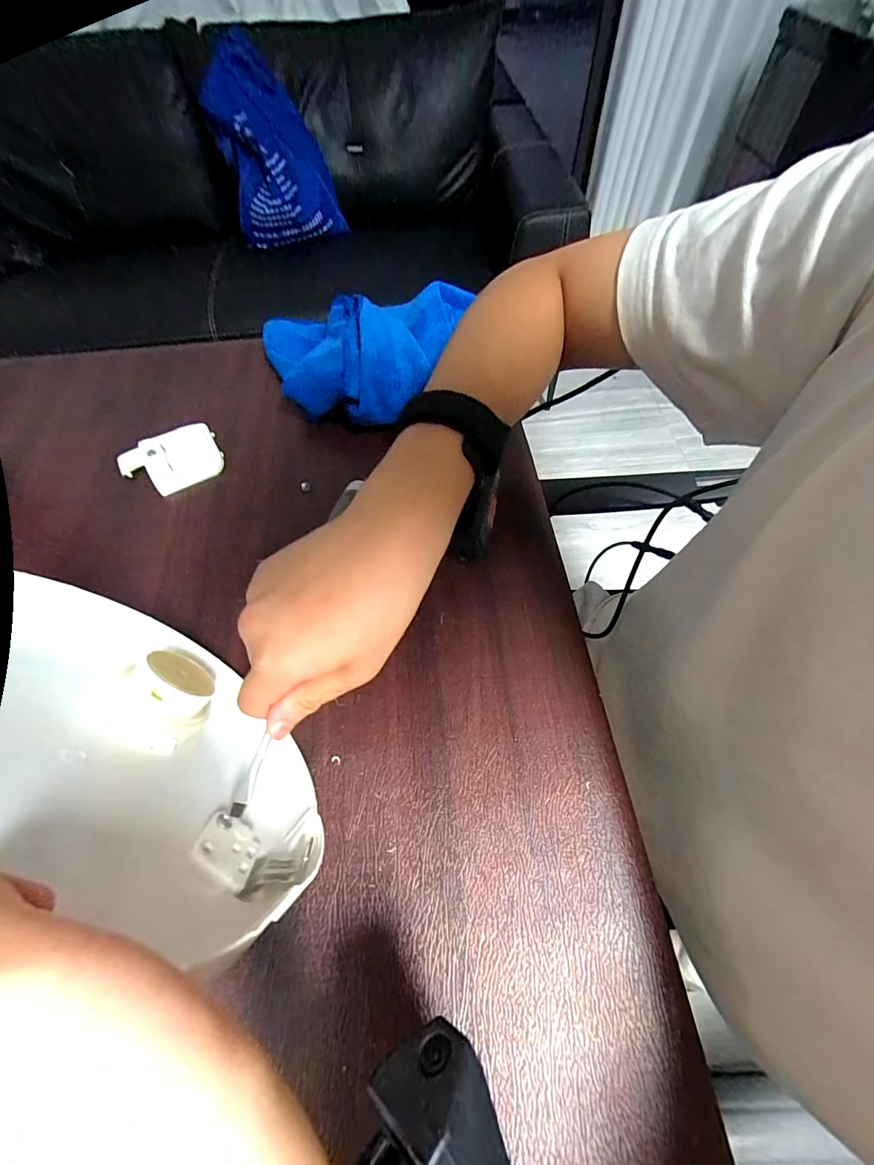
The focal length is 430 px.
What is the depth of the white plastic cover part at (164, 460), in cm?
38.8
